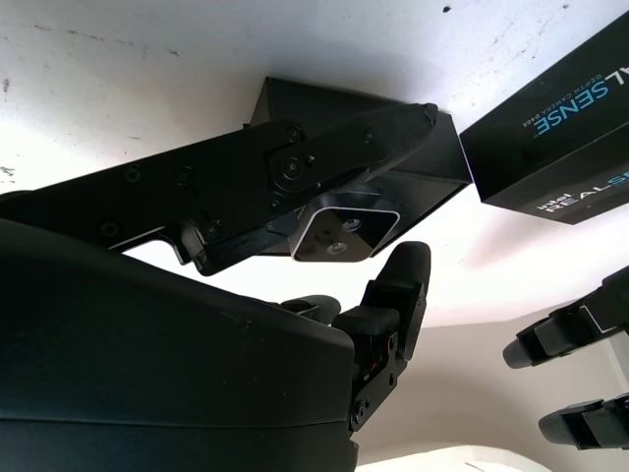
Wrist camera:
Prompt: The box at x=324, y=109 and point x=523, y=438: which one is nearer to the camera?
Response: the box at x=324, y=109

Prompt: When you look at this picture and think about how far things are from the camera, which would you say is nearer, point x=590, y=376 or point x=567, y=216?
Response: point x=567, y=216

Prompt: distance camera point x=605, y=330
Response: 0.233 metres

